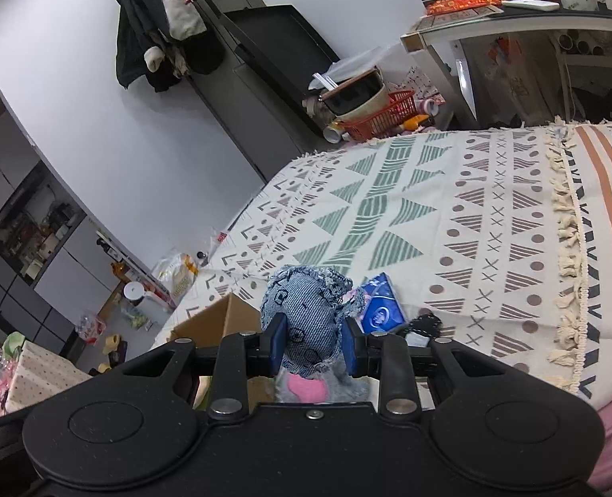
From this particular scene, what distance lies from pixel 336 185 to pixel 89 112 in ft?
4.415

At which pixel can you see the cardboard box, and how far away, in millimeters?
(214, 325), 430 millimeters

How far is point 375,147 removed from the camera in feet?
2.074

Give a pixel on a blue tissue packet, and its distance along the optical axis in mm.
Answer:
(380, 309), 317 mm

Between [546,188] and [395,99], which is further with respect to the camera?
[395,99]

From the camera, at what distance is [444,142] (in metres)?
0.503

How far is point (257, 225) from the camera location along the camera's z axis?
0.691 meters

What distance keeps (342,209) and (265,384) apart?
13.40 inches

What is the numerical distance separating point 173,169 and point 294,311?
1570 millimetres

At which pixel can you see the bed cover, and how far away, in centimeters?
[426, 225], 39.4 centimeters

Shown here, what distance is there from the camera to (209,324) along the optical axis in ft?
1.412

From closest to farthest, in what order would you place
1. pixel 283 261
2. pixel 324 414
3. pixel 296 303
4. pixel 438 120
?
1. pixel 324 414
2. pixel 296 303
3. pixel 283 261
4. pixel 438 120

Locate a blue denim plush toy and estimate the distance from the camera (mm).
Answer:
(306, 317), 134 mm

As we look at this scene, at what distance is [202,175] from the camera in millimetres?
1584

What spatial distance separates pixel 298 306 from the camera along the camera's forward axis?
0.137 metres

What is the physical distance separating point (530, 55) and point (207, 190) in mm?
1613

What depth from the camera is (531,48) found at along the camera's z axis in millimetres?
465

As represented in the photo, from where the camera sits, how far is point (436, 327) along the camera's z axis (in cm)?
28.4

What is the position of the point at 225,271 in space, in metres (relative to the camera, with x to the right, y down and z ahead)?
(-0.167, 0.048, 0.604)

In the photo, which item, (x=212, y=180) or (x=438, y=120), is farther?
(x=212, y=180)

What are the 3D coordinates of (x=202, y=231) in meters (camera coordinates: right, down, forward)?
(-0.580, -0.093, 1.607)

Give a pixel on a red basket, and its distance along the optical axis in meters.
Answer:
(386, 117), 0.646 meters
